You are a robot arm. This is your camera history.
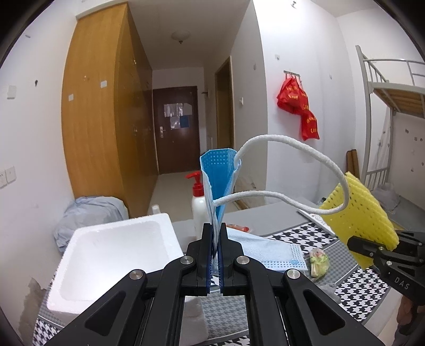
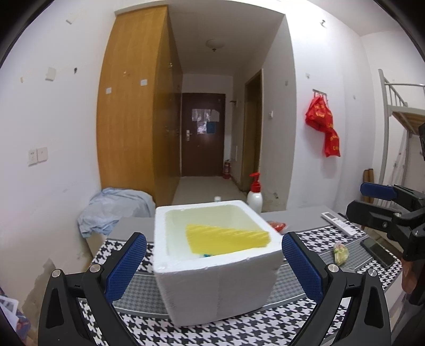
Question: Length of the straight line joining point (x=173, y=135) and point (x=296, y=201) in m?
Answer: Approximately 2.10 m.

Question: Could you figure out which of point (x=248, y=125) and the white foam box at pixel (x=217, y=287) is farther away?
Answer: Point (x=248, y=125).

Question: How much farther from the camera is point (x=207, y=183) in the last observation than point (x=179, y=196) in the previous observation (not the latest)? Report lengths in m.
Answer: 0.89 m.

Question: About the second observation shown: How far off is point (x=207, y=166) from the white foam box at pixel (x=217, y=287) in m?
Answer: Approximately 3.85 m.

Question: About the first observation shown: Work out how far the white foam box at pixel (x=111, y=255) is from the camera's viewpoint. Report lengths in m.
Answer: Approximately 0.23 m.

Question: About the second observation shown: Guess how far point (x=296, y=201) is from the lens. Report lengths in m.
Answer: Approximately 1.51 m.

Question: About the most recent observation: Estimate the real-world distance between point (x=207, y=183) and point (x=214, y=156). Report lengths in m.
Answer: Approximately 0.84 m.

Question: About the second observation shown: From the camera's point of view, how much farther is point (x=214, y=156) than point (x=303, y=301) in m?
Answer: Approximately 3.69 m.

